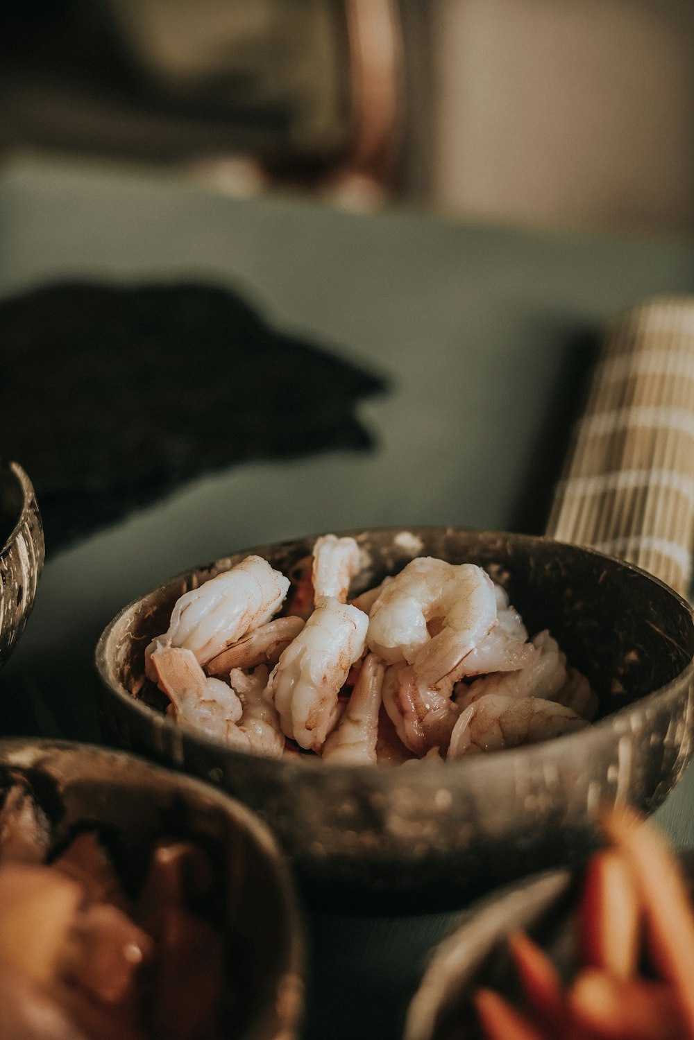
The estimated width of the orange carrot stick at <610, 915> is 1.1 cm.
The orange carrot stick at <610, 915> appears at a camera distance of 25.0 cm.
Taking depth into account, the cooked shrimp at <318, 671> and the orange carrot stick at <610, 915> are 9.9 cm apart.
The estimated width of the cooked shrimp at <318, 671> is 1.6 cm.
